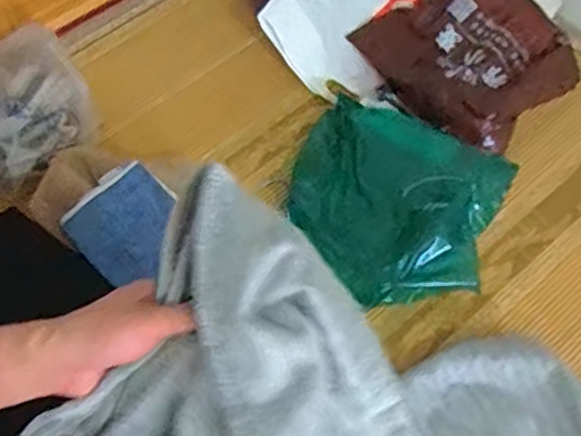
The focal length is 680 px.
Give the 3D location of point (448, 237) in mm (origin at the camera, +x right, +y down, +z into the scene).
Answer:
(239, 32, 1115)

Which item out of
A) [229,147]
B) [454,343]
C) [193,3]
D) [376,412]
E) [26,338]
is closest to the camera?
[26,338]

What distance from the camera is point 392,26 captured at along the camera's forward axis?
1.399m

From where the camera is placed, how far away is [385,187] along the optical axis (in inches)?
46.58

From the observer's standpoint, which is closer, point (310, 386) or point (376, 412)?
point (310, 386)

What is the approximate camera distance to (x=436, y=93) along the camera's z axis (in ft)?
4.398

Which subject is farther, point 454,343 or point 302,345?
point 454,343

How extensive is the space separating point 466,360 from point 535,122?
51.8cm

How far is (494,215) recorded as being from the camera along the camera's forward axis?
4.149 feet

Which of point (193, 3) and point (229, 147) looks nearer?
point (229, 147)

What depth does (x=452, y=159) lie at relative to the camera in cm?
123.7

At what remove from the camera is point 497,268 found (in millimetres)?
1242

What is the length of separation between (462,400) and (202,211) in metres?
0.730

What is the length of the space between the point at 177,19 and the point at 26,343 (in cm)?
108.7

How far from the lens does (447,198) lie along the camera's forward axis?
3.732 ft

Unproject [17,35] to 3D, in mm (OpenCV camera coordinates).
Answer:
(-488, -328, 1166)

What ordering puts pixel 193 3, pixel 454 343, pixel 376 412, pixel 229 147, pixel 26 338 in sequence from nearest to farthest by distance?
pixel 26 338 < pixel 376 412 < pixel 454 343 < pixel 229 147 < pixel 193 3

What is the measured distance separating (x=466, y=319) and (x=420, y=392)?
170 millimetres

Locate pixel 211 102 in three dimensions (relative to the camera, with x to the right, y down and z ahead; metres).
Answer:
(-0.156, -0.225, 1.330)

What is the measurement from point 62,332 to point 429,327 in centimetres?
82.3

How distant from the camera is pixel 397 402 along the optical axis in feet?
1.724

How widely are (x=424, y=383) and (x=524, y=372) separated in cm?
14.4

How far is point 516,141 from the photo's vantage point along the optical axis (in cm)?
135.1
